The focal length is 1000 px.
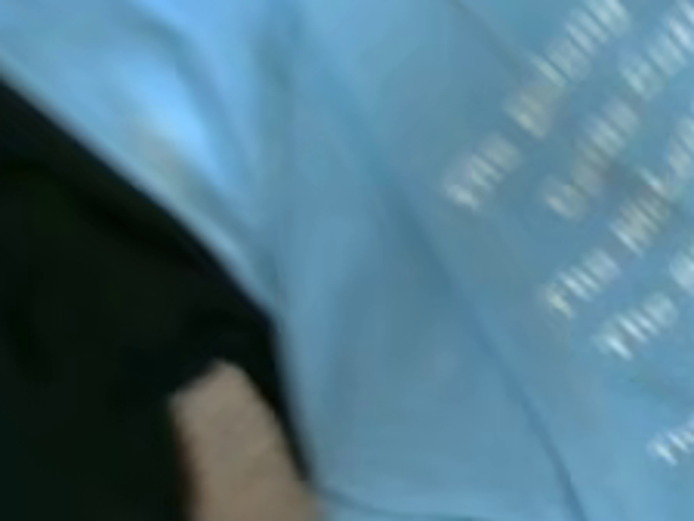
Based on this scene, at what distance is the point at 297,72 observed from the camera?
0.24 meters

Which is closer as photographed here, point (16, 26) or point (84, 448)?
point (16, 26)

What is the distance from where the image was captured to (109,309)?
0.27m

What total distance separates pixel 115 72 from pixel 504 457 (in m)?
0.13

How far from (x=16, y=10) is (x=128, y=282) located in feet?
0.24

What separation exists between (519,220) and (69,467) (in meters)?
0.14

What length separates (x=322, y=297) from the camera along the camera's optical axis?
24.2cm

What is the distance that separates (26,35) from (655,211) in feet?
0.52

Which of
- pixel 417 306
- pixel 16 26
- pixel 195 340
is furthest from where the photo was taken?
pixel 195 340

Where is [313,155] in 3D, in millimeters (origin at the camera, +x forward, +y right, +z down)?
(240, -8, -24)

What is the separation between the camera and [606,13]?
9.84 inches

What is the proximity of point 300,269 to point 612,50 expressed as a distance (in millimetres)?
94

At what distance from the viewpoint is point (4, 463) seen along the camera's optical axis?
0.911ft

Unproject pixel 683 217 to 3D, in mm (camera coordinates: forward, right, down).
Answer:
(260, 87, -11)

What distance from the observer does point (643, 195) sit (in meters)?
0.26

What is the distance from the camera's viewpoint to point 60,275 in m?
0.26

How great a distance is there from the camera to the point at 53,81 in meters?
0.23

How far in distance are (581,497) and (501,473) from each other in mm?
28

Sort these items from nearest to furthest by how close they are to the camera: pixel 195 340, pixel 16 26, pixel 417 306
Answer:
pixel 16 26 < pixel 417 306 < pixel 195 340

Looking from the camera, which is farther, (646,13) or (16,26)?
(646,13)

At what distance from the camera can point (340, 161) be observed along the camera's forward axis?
24.1cm

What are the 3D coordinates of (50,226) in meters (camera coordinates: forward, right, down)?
(0.260, -0.076, -0.008)
